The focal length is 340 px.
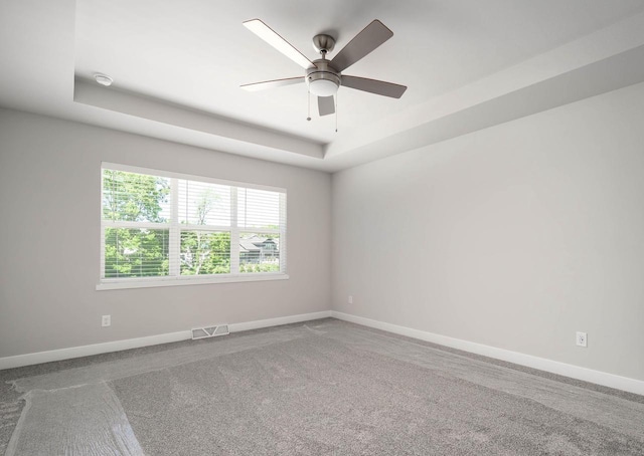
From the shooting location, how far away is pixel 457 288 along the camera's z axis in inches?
156

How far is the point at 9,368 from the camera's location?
321 cm

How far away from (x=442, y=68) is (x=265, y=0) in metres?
1.60

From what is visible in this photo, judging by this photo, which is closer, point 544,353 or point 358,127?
point 544,353

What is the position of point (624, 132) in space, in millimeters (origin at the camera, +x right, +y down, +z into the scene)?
(2482, -789, 2801)

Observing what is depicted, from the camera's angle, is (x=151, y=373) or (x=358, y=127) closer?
(x=151, y=373)

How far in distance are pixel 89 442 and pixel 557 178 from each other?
411cm

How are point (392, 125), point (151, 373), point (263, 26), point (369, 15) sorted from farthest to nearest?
point (392, 125) → point (151, 373) → point (369, 15) → point (263, 26)

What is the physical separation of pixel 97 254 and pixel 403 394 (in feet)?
11.1

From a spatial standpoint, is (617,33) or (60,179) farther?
(60,179)

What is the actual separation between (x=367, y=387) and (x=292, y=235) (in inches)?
115

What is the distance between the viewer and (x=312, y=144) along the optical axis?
4.91 meters

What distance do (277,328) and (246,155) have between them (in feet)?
8.17

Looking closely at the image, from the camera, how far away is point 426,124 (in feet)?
11.9

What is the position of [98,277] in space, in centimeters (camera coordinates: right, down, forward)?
(-242, 54, 369)

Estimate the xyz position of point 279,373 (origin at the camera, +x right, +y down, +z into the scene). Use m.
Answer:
(-0.39, 1.32, 3.11)

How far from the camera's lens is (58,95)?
9.95 ft

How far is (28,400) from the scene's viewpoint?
253 centimetres

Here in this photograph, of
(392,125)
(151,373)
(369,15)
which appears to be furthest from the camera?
(392,125)

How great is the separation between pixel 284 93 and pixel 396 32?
1309mm

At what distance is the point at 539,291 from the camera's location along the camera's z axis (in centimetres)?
325

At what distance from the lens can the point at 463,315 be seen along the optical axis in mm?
3869

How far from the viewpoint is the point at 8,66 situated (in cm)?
256
